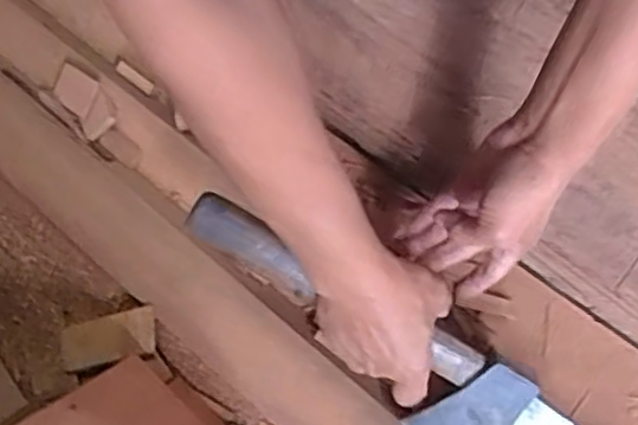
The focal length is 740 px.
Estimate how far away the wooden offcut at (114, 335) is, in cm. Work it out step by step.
Endpoints: (60, 353), (155, 328)
Real size: about 10.1 cm
Apparent size = sqrt((155 - 60)^2 + (353 - 328)^2) = 98 px
Depth = focal length * real size / apparent size = 740 * 10.1 / 98 = 76.3 cm
